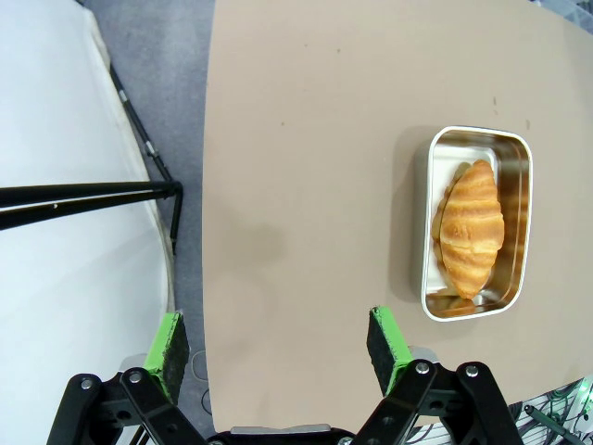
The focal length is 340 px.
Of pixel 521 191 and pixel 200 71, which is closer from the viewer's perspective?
pixel 521 191

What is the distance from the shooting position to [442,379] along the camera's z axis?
0.308 feet

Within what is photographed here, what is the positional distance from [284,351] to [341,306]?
0.266 feet

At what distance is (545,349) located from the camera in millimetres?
373

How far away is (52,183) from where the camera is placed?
2.235ft

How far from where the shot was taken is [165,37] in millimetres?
1047

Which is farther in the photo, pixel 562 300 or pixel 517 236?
pixel 562 300

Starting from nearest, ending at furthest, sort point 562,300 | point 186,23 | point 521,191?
point 521,191
point 562,300
point 186,23

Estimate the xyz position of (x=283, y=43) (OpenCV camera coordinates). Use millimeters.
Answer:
(-5, -189, 306)

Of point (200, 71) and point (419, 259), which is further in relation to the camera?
point (200, 71)

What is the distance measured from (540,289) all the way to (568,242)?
0.078 meters

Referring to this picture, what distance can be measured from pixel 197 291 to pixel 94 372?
57.4 centimetres

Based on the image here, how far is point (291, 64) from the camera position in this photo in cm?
30.9

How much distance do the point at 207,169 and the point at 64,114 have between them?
77.0 centimetres

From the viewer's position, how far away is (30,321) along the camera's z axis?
499 millimetres

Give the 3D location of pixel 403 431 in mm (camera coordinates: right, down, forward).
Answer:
(29, 51, 71)

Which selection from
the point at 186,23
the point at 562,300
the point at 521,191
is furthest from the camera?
the point at 186,23

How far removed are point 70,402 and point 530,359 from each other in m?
0.529

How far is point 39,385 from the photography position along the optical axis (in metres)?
0.480

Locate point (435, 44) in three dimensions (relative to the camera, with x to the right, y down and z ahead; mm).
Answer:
(160, -204, 307)

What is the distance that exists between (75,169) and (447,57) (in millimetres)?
893

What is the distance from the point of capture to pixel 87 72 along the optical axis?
3.067 feet

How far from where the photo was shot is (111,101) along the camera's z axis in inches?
40.73
